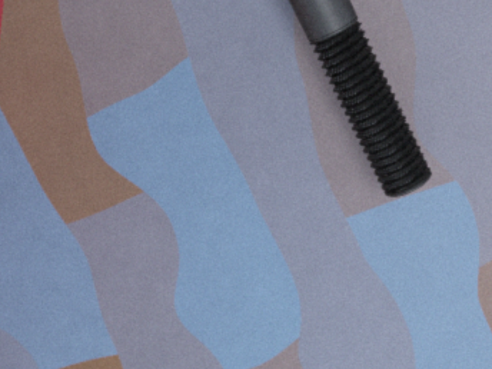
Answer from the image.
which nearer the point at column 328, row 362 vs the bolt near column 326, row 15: the bolt near column 326, row 15
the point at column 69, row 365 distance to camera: 32.2 centimeters
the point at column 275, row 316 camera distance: 31.2 centimeters
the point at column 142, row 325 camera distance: 31.6 centimeters
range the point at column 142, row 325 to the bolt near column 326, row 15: 12.3 centimeters
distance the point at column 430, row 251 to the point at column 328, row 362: 5.2 centimeters
